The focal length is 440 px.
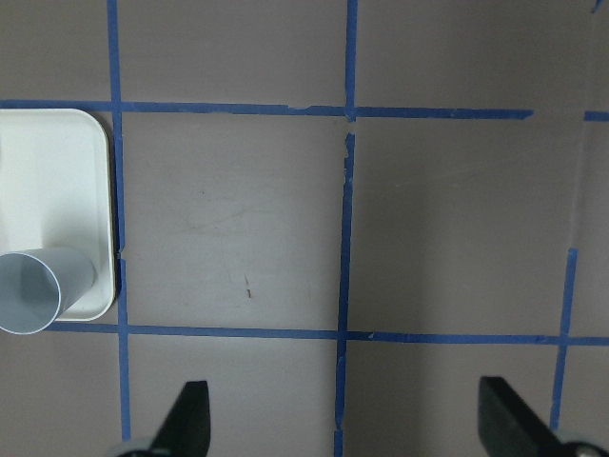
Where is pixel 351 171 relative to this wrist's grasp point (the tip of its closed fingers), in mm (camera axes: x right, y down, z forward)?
(34, -118, 299)

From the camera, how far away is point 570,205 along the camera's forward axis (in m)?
0.460

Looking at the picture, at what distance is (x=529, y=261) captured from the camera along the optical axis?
1.539 feet

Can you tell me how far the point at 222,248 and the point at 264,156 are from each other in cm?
10.8

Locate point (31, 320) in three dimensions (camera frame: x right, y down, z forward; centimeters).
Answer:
(-26.4, 8.7, 42.3)

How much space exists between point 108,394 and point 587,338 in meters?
0.535

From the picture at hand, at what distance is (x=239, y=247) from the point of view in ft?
1.550

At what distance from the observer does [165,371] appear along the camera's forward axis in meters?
0.494

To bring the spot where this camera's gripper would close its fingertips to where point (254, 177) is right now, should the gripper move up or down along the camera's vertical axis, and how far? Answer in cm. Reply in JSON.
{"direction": "up", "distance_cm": 11.3}

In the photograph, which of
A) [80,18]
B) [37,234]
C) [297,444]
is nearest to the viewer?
[80,18]

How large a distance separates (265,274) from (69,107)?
0.266 m

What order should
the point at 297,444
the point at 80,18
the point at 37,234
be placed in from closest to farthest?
the point at 80,18, the point at 37,234, the point at 297,444

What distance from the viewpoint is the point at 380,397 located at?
1.619ft

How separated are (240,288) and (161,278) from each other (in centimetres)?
8.6

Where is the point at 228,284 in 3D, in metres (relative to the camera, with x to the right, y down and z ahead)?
(-0.085, 0.058, 0.478)

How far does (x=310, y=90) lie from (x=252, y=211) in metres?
0.138

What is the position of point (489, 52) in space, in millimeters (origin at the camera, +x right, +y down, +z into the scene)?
(182, -177, 440)

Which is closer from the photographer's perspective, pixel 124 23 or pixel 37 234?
pixel 124 23

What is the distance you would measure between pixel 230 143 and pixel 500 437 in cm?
38.5

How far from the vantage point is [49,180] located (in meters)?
0.463

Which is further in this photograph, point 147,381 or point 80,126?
point 147,381

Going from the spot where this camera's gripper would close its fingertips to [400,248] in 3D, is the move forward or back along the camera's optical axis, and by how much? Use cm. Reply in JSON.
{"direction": "forward", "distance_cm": 30.9}

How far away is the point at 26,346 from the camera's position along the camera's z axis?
1.613 ft

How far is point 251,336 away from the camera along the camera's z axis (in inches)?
19.14

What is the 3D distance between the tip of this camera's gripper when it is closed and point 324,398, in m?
0.359

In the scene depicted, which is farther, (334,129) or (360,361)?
(360,361)

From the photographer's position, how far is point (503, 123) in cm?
44.9
